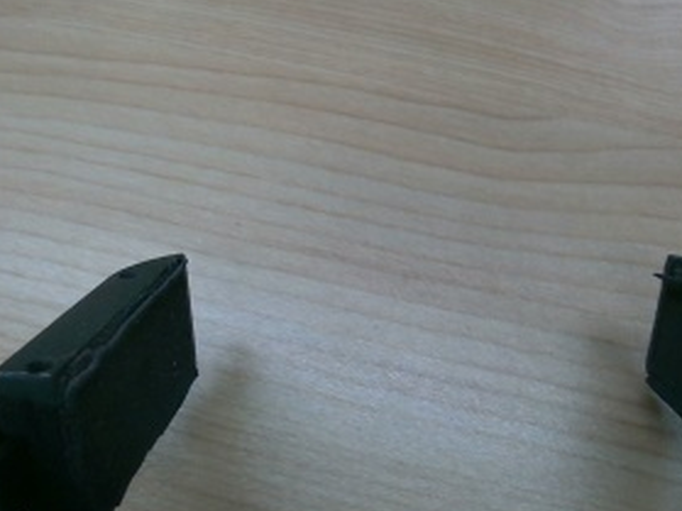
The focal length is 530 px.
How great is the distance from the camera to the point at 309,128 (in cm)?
13.3

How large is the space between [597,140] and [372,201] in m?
0.056

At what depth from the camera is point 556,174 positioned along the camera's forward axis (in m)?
0.120

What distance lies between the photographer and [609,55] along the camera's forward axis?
0.442ft

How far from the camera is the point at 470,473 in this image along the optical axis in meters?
0.096

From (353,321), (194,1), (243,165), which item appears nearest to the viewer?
(353,321)

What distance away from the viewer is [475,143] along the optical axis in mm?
126

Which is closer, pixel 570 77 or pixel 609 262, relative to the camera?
pixel 609 262

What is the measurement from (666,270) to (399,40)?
9.5cm

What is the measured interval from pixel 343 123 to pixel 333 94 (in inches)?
0.40

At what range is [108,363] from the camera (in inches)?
2.58

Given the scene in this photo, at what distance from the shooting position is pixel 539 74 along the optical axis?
13.4 centimetres

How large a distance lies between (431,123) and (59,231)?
91 millimetres

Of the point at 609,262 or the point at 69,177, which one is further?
the point at 69,177

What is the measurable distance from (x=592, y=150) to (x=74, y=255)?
0.122 m

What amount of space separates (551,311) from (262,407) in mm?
60

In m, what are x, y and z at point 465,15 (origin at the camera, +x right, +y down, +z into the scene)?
(0.035, -0.068, 0.146)

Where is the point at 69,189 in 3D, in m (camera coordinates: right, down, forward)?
(-0.065, -0.016, 0.131)

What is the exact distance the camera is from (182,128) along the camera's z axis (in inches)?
5.37

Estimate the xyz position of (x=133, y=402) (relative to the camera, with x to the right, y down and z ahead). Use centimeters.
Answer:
(-2.7, 1.9, 7.1)

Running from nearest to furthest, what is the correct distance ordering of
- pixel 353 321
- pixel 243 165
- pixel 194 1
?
pixel 353 321 < pixel 243 165 < pixel 194 1

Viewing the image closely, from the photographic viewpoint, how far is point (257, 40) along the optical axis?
0.486 ft

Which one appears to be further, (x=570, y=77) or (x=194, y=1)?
(x=194, y=1)
